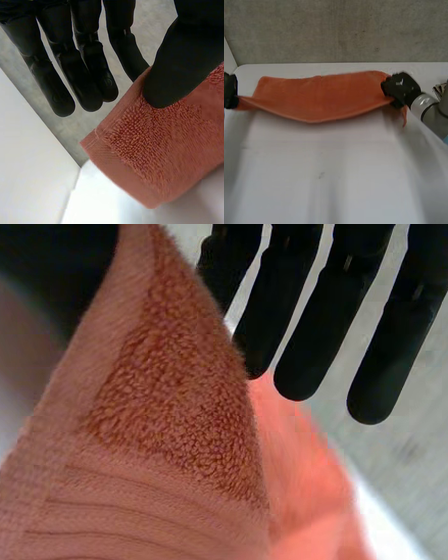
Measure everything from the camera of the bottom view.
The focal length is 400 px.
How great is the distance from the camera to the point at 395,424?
0.514 metres

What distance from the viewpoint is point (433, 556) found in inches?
18.69

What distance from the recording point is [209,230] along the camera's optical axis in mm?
722

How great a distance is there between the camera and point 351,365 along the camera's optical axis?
55.5 centimetres

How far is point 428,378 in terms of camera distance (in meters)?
0.496

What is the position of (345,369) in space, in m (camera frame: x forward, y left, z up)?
(0.560, -0.171, 0.031)

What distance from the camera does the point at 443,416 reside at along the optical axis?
48.3 cm

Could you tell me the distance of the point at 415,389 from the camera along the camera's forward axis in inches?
19.85

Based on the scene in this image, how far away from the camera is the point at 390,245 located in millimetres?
536

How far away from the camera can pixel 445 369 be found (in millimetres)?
486

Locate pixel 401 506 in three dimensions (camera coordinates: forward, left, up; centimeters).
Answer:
(50.0, -22.9, -14.8)

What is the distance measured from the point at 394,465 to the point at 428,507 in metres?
0.065

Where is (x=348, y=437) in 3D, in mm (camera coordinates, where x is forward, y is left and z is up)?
(549, -173, -64)
